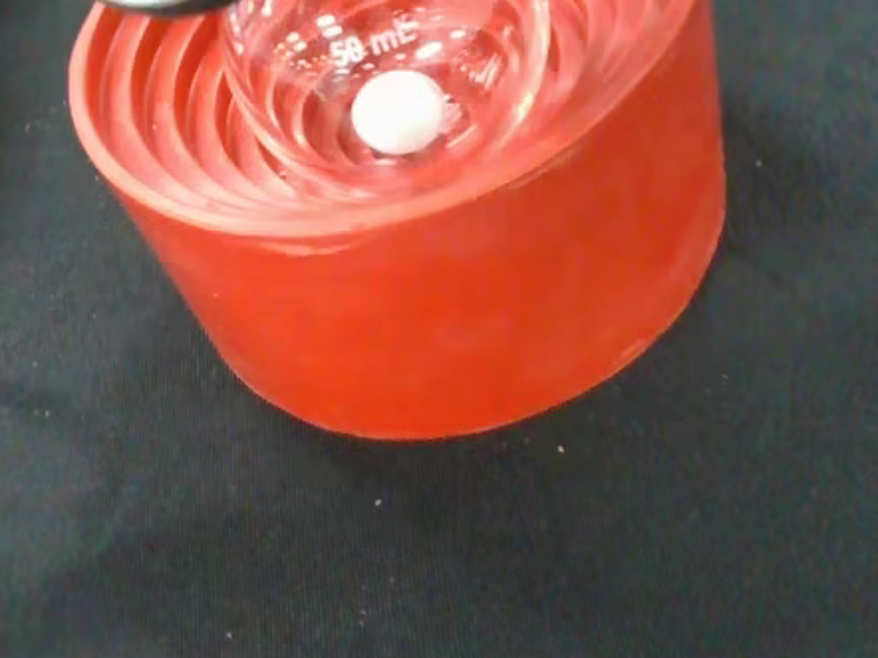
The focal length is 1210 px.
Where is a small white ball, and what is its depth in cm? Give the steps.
Pixel: (400, 106)
Edge pixels: (352, 113), (443, 113)
Apparent size = 443 - 352 = 91 px
True size ≈ 1.3 cm
Distance = focal length × true size / apparent size = 1210 × 1.3 / 91 = 17.3 cm
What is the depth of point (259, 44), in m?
0.175
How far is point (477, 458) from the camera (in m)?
0.181
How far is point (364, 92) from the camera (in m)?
0.167
